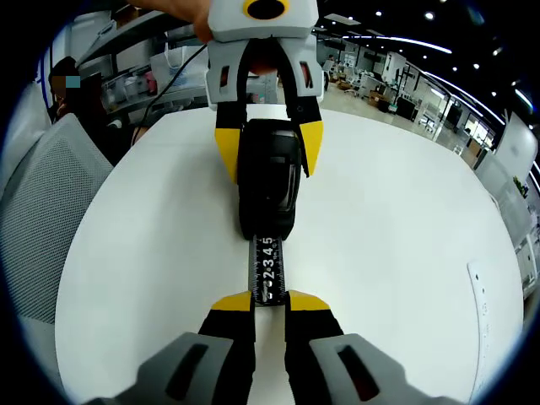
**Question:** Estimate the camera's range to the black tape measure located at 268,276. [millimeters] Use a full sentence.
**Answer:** The black tape measure located at 268,276 appears at a camera distance of 120 mm.

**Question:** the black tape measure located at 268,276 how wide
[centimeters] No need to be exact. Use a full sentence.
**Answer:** The span of the black tape measure located at 268,276 from edge to edge is 2 cm.

